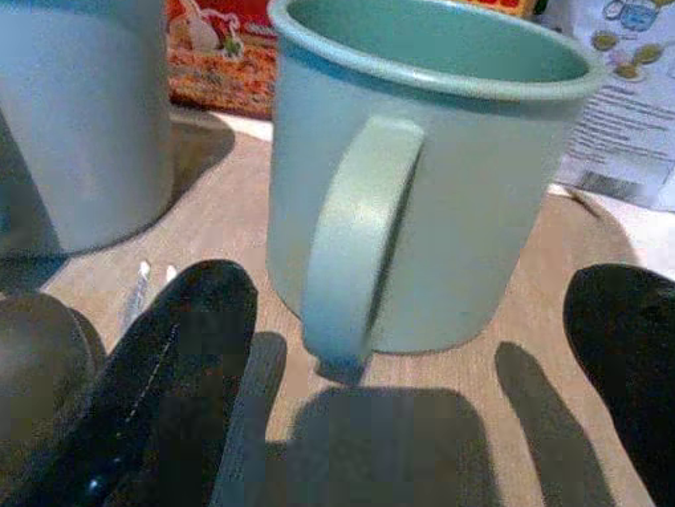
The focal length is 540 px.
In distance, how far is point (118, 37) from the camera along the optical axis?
0.139 meters

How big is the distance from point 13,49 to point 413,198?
93 mm

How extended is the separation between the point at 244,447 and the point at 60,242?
8.4 centimetres

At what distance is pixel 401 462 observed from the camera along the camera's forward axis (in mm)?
116

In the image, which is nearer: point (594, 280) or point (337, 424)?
point (594, 280)

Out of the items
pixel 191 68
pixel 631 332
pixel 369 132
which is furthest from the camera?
pixel 191 68

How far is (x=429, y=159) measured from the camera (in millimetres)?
103

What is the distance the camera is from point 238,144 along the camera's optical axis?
0.226 metres

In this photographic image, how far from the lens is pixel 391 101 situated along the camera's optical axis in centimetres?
10.0

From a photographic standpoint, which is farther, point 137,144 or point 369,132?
point 137,144

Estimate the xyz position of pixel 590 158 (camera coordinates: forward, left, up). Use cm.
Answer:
(22.4, -10.9, 4.1)

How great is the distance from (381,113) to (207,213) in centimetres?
9.6

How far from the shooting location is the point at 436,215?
111mm

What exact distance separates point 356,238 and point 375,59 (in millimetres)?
35

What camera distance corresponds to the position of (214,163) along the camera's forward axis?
209 millimetres

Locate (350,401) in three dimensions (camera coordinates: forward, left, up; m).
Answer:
(0.126, -0.003, -0.035)

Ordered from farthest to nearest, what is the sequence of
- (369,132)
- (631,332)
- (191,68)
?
(191,68) → (369,132) → (631,332)

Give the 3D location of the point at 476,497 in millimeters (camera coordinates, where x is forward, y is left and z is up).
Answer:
(111, -29, -51)

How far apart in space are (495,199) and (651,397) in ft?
0.177

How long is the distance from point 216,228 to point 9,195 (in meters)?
0.057

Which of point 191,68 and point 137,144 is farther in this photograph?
point 191,68

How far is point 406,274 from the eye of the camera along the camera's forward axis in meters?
0.119

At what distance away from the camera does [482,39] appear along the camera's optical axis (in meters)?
0.156
